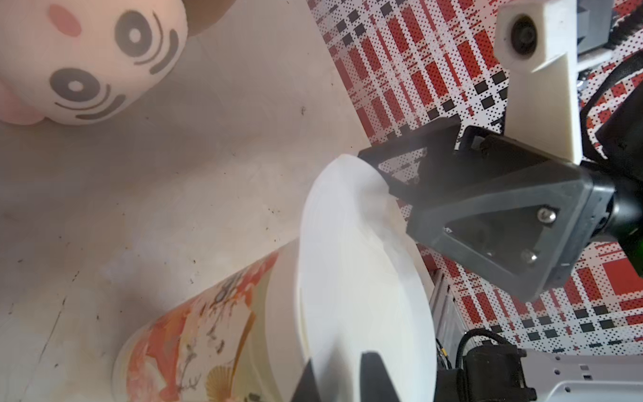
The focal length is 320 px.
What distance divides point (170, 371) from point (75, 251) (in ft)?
0.36

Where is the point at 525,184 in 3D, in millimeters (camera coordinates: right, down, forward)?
(91, -7, 136)

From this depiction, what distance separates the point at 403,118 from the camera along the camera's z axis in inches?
27.53

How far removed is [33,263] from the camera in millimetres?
199

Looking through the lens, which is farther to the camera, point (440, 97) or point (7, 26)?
point (440, 97)

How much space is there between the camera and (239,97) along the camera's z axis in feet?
1.28

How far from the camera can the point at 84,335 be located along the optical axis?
206 millimetres

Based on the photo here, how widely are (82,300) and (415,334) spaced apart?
0.663 ft

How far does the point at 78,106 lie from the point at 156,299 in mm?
131

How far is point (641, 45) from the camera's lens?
47.9 cm

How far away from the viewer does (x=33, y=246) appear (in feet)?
0.66

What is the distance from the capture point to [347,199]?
0.13m

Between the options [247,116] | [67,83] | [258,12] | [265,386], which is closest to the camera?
[265,386]

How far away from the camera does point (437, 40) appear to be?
2.062 feet

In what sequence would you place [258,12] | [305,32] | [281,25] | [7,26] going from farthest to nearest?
1. [305,32]
2. [281,25]
3. [258,12]
4. [7,26]

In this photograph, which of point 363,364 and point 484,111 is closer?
point 363,364

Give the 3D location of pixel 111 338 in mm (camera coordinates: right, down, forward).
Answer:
(-132, 81, 215)

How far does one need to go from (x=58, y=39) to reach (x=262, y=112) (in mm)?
251

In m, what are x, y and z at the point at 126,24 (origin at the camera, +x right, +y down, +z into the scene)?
(-0.111, -0.095, 0.187)

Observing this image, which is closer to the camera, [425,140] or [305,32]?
[425,140]

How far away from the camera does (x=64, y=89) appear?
192 mm

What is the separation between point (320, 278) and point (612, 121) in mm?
221

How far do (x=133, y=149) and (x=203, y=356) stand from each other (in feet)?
0.62
